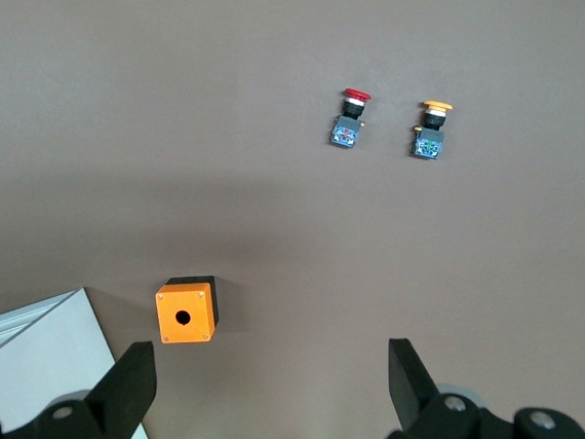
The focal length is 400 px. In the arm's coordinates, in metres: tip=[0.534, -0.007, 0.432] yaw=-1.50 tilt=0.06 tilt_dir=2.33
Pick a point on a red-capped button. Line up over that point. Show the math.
Red-capped button: pixel (358, 95)
Going straight down, the gripper lands at: (301, 196)
Offset right in the picture ≈ 0.080 m
Offset up in the picture ≈ 0.145 m
Picture right, in the arm's axes = (cos(yaw), sin(yaw)) = (cos(-1.50), sin(-1.50)) = (0.071, -0.997)
Picture up, in the arm's axes = (-sin(yaw), cos(yaw)) = (0.997, 0.071)
Move = offset right * picture right + offset up * picture up = 0.080 * (0.071, -0.997) + 0.145 * (0.997, 0.071) = (0.150, -0.069) m
Target = tip + move = (0.534, -0.007) + (0.150, -0.069) = (0.684, -0.076) m
Distance to move = sqrt(0.150^2 + (-0.069)^2) = 0.165 m
Lined up before the move (within 0.02 m)? 0.165 >= 0.02, so no
